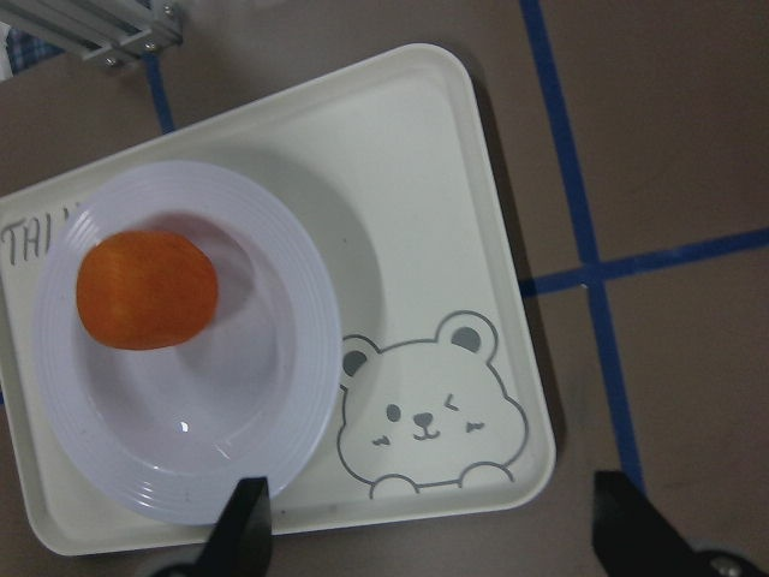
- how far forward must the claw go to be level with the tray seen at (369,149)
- Roughly 7.3in.
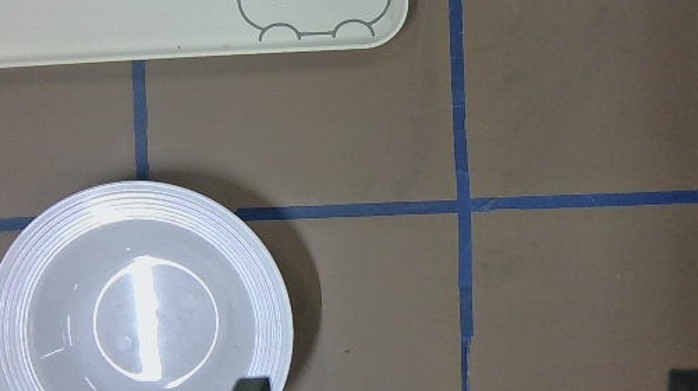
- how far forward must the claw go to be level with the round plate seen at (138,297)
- Roughly 12.7in.
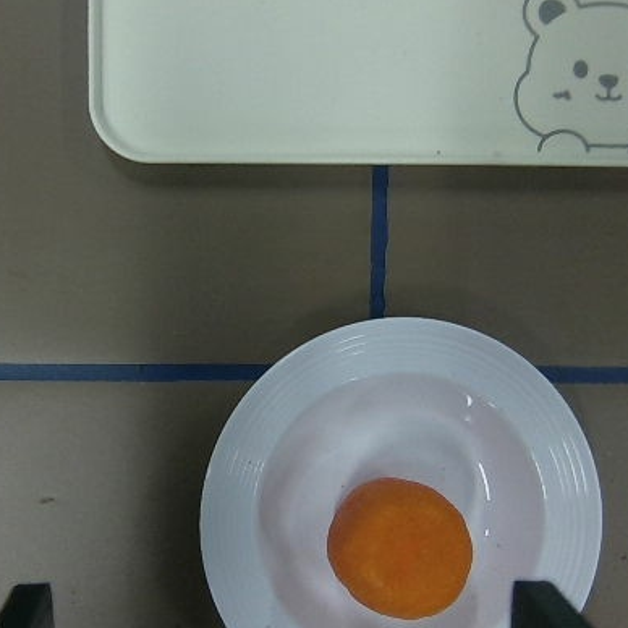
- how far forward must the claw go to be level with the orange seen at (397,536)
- Roughly 8.8in.
